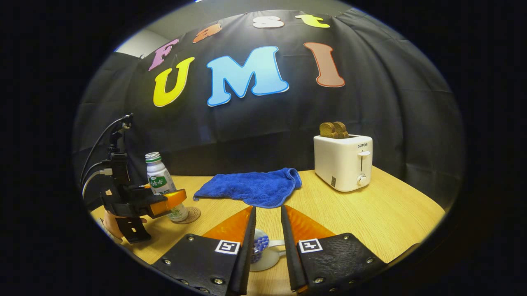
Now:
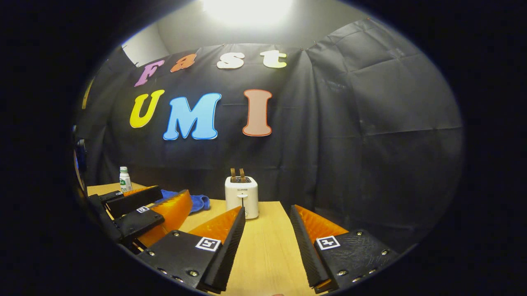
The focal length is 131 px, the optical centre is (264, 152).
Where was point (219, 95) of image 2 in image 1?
[274, 47]
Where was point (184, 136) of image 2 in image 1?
[241, 95]
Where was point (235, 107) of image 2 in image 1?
[298, 58]
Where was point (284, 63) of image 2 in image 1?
[326, 24]
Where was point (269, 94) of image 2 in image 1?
[329, 47]
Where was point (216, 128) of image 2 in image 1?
[285, 79]
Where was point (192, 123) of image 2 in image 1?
[249, 79]
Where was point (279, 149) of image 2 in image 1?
[357, 102]
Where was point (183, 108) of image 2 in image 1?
[229, 65]
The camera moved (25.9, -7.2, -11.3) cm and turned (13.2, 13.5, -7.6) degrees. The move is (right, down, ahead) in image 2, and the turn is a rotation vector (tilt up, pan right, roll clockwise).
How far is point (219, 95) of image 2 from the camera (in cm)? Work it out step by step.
Match in image 1: (274, 47)
Lens distortion: too large to triangulate
Estimated depth ≈ 68.5 cm
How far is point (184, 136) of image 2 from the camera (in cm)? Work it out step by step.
Match in image 1: (241, 95)
Lens distortion: too large to triangulate
Estimated depth ≈ 64.5 cm
